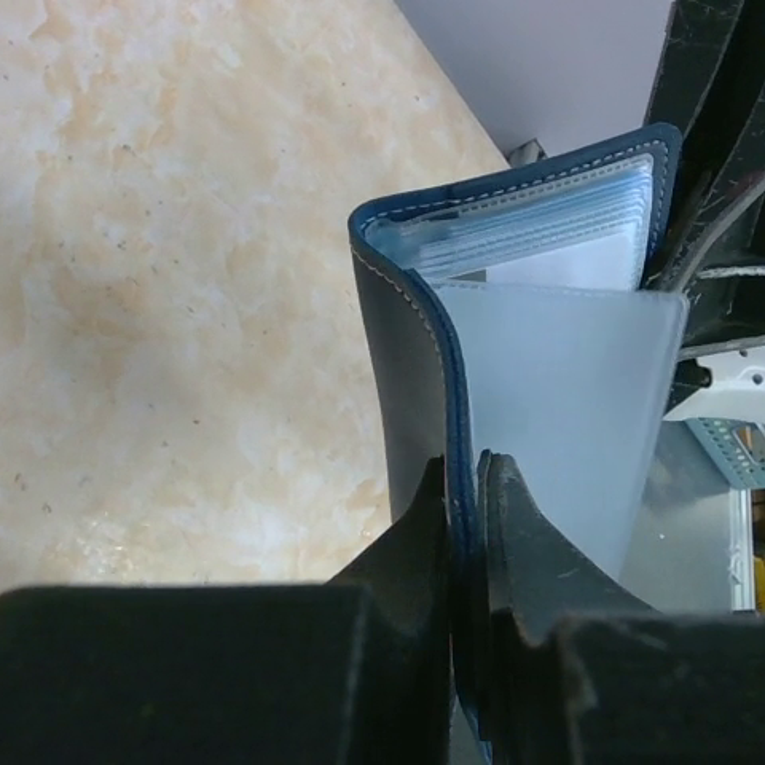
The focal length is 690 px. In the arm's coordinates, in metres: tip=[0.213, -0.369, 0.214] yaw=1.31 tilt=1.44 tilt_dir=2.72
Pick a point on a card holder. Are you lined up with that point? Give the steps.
Card holder: pixel (523, 357)
Where the gripper would land if lowered straight down: (76, 588)
Offset right in the picture ~ 0.001 m
Offset up in the picture ~ 0.024 m
Picture right, in the arm's axes = (cos(yaw), sin(yaw)) = (cos(1.31), sin(1.31)) = (0.258, 0.966)
Picture up, in the arm's axes = (-sin(yaw), cos(yaw)) = (-0.966, 0.258)
Move = offset right * picture right + offset up * picture up = 0.001 * (0.258, 0.966) + 0.024 * (-0.966, 0.258) = (-0.023, 0.007) m
Target = tip + move = (0.213, -0.369) + (-0.023, 0.007) = (0.190, -0.362) m
Length of the move = sqrt((-0.023)**2 + 0.007**2) = 0.024 m
Lined up (within 0.02 m)? 0.024 >= 0.02, so no
